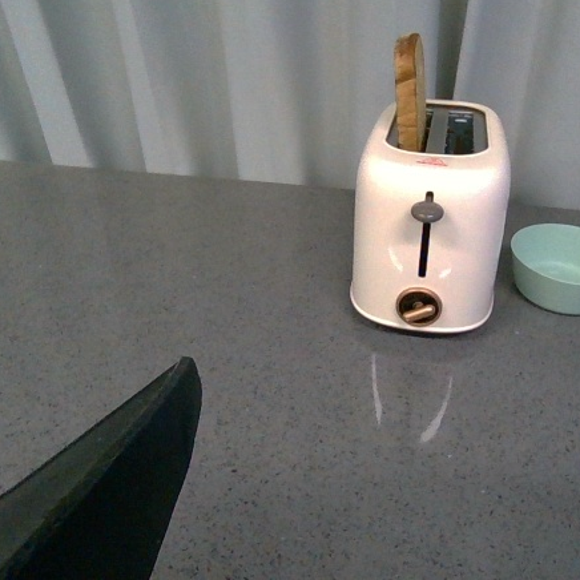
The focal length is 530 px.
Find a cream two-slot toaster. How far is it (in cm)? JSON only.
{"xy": [430, 206], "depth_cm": 38.7}
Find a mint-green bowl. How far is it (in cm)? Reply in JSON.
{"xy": [571, 268], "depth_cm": 58.5}
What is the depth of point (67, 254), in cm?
60.4
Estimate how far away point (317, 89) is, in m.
0.718
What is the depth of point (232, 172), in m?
0.801
